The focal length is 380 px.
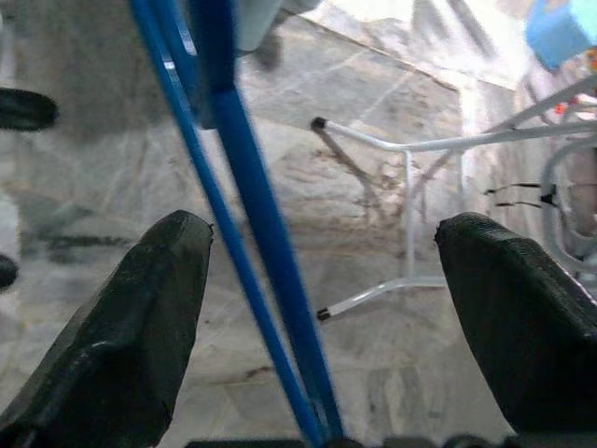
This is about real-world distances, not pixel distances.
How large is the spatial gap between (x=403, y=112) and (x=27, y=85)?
0.925 metres

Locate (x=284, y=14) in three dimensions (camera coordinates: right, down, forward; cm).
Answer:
(-3.5, -51.6, 94.8)

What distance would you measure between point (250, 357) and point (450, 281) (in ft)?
2.694

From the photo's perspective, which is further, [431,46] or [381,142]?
[431,46]

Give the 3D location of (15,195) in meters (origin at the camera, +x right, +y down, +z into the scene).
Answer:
(-0.508, -0.045, 0.678)

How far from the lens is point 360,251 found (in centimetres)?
100.5

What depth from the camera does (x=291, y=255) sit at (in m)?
0.097

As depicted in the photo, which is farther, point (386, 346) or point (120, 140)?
point (386, 346)

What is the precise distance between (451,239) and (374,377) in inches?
39.21

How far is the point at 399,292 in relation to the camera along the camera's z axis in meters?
1.057

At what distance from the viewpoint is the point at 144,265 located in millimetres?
68

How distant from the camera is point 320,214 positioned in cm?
95.3

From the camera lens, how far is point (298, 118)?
0.945 meters

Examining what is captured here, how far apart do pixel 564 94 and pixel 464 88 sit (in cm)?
65.1

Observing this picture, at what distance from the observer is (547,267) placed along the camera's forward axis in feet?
0.223

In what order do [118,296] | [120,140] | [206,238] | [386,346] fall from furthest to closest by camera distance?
[386,346], [120,140], [206,238], [118,296]

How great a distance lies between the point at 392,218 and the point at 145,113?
2.236ft

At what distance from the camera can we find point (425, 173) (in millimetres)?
1149

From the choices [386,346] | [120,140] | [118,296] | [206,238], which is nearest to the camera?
[118,296]

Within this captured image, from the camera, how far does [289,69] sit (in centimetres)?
94.3

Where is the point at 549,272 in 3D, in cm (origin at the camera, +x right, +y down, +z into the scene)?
(4.4, 0.9, 6.7)

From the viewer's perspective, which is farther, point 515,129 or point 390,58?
point 390,58

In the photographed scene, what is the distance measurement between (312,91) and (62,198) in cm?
61.8
